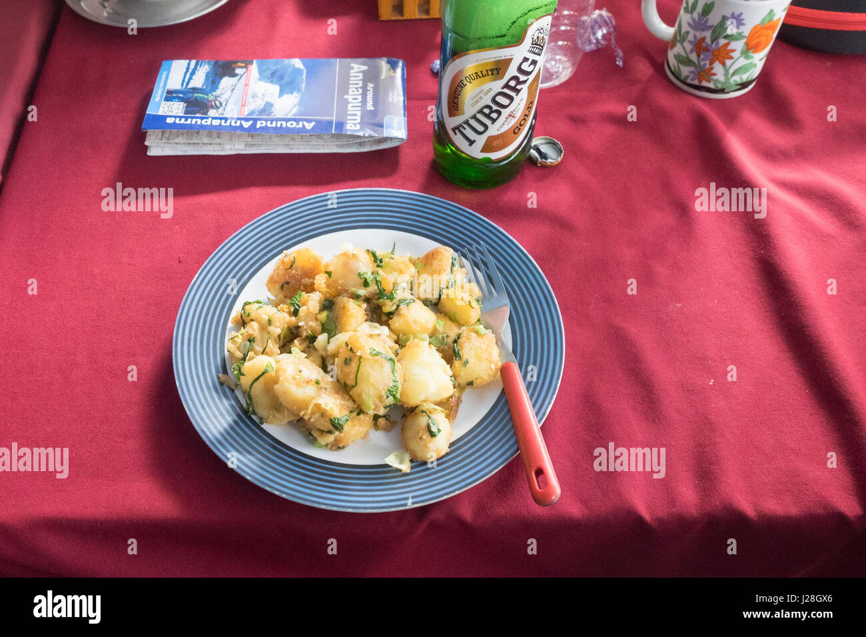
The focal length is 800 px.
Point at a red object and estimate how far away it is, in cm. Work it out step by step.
Pixel: (530, 438)
Edges: (507, 362), (549, 504)
Apparent span = √((549 − 507)² + (504 − 362)²) = 148 px
Real span ≈ 8.4 cm
Depth = focal length × real span ÷ apparent span = 800 × 8.4 ÷ 148 = 45.4 cm
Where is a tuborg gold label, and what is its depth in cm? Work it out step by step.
Pixel: (494, 94)
Edges: (461, 150), (548, 14)
Apparent span = √((548 − 461)² + (150 − 14)²) = 161 px
Real span ≈ 10.9 cm
Depth = focal length × real span ÷ apparent span = 800 × 10.9 ÷ 161 = 54.2 cm
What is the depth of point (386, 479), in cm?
45.4
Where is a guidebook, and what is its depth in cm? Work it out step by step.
Pixel: (276, 106)
Edges: (146, 112), (404, 101)
Apparent span = √((404 − 146)² + (112 − 101)²) = 258 px
Real span ≈ 20.2 cm
Depth = focal length × real span ÷ apparent span = 800 × 20.2 ÷ 258 = 62.6 cm
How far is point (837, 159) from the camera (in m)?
0.632
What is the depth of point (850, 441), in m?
0.492
